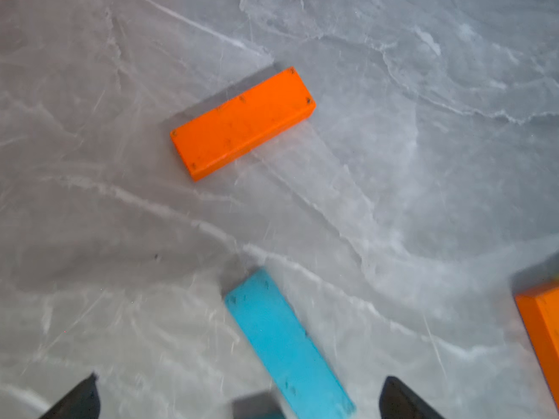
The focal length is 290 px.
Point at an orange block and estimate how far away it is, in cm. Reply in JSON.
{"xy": [232, 129], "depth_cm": 17.3}
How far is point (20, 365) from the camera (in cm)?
16.0
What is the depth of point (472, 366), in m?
0.176
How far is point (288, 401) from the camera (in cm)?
15.3
